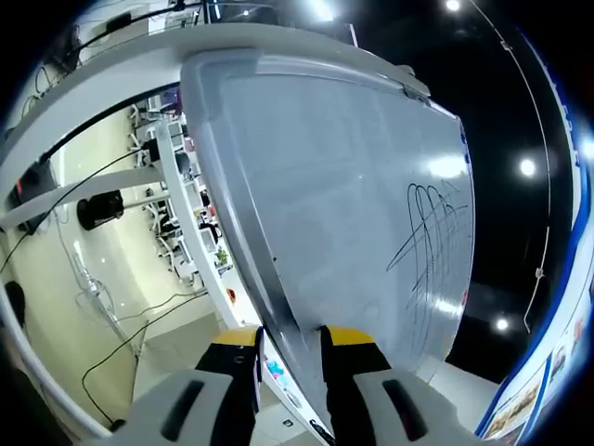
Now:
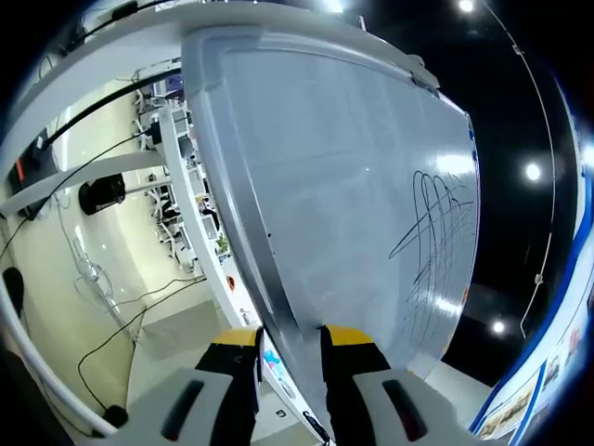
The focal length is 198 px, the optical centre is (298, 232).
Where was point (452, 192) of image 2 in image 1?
[446, 199]
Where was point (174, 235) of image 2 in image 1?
[172, 249]
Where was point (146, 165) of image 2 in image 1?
[143, 182]
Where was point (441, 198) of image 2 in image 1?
[435, 206]
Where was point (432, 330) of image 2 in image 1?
[434, 332]
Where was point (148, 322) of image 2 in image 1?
[150, 337]
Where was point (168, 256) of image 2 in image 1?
[167, 271]
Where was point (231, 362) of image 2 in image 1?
on the gripper
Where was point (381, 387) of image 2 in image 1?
on the gripper
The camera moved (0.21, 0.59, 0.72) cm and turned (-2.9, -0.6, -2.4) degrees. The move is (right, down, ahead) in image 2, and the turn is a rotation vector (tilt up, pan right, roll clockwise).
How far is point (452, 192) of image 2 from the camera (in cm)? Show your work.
Same point in image 1: (446, 199)
Lens distortion: too large to triangulate
Estimated depth ≈ 21.4 cm
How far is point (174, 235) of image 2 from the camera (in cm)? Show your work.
Same point in image 1: (172, 249)
Lens distortion: too large to triangulate
Estimated depth ≈ 242.3 cm
